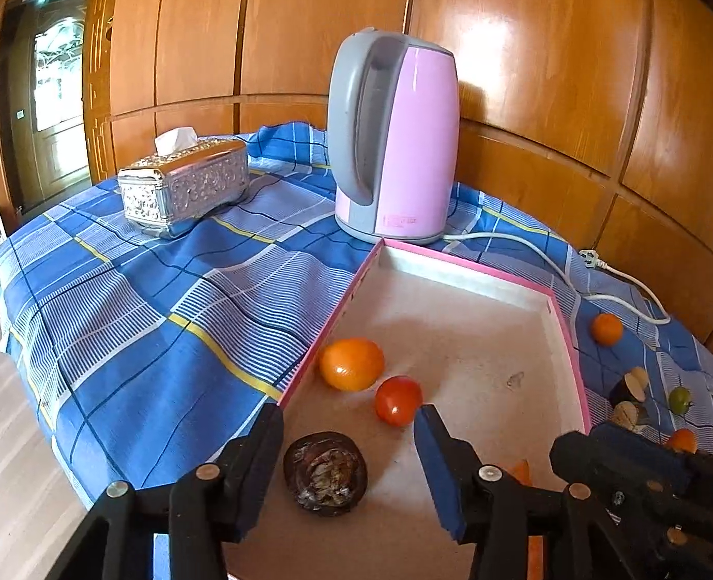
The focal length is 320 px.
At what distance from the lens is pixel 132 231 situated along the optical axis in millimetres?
371

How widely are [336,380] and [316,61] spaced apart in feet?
1.987

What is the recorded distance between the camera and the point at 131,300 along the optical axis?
0.250m

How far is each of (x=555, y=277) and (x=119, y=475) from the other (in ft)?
1.507

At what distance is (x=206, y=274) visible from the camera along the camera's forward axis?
271 mm

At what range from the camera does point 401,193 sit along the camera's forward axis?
33.2 centimetres

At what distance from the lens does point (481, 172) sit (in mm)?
482

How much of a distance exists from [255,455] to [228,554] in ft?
0.270

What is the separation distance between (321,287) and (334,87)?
0.185 metres

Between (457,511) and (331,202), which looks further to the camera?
(331,202)

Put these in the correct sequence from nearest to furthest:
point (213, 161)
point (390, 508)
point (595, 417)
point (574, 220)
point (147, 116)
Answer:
point (390, 508) → point (595, 417) → point (213, 161) → point (574, 220) → point (147, 116)

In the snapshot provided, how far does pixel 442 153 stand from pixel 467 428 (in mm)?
280

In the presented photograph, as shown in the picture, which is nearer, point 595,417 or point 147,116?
point 595,417

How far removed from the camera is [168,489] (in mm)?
64

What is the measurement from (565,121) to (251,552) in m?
0.612

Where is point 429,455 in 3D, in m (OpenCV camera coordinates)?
(0.024, 0.053, 0.091)

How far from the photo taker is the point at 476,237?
0.413 m

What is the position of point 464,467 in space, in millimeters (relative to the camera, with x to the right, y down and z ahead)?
(31, 49, 76)

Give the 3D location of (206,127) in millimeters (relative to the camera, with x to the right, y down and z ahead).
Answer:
(-380, -435, 682)

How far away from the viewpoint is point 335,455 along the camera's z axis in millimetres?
136

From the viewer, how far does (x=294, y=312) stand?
25.4 cm

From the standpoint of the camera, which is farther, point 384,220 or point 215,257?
point 384,220

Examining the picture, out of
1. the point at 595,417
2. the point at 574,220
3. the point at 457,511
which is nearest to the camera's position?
the point at 457,511
